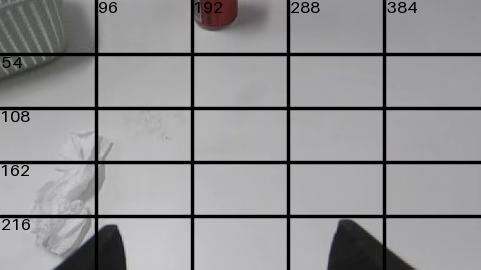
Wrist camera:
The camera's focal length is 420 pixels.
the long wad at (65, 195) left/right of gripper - left
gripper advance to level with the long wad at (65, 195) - 24.5 cm
